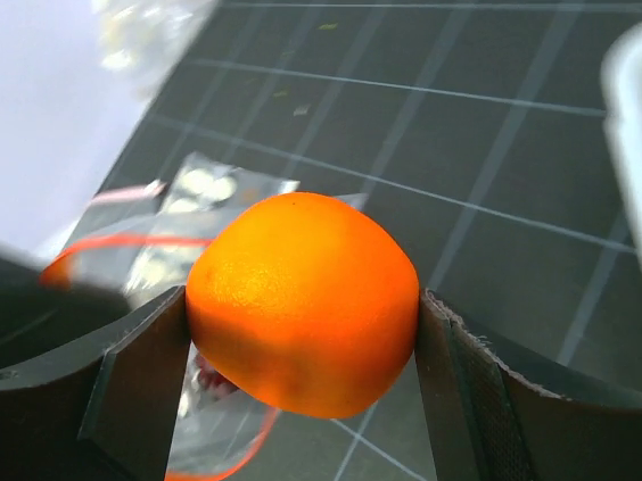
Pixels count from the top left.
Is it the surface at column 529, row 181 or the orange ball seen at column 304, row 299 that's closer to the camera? orange ball seen at column 304, row 299
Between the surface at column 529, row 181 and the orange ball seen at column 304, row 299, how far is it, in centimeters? 32.1
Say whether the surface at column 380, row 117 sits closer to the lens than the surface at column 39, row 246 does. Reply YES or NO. YES
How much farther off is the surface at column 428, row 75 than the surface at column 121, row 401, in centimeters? 37.8
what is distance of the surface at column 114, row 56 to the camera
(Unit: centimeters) 64.5
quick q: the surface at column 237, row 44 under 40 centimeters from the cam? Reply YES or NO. NO
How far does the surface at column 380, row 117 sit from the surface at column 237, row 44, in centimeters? 29.7
